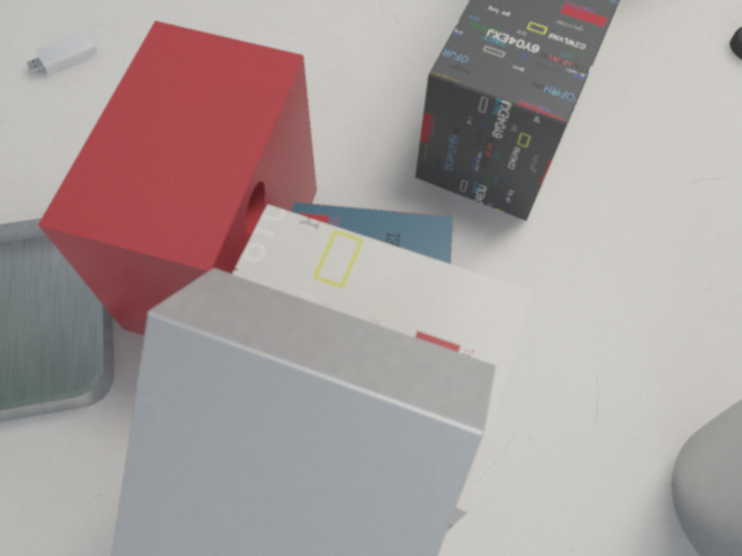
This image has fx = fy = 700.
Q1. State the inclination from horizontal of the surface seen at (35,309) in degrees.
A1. roughly 0 degrees

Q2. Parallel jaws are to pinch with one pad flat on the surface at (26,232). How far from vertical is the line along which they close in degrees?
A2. roughly 89 degrees

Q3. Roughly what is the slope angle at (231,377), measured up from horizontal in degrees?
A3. roughly 46 degrees

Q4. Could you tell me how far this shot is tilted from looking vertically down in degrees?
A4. roughly 26 degrees

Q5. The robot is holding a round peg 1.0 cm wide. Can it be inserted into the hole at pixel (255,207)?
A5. yep

